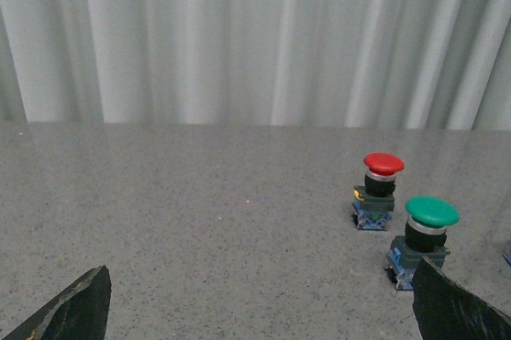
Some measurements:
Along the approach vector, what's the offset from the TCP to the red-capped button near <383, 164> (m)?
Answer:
0.247 m.
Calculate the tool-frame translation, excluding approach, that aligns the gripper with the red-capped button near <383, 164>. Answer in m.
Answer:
Right 0.150 m, then down 0.080 m.
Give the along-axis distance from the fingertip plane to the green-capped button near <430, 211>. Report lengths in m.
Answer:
0.165 m.
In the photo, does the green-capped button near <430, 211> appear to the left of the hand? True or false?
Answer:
False.
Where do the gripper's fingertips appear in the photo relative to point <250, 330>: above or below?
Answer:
Above.
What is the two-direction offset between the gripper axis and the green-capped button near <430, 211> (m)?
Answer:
Right 0.156 m, then down 0.083 m.
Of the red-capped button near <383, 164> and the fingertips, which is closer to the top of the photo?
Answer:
The red-capped button near <383, 164>.
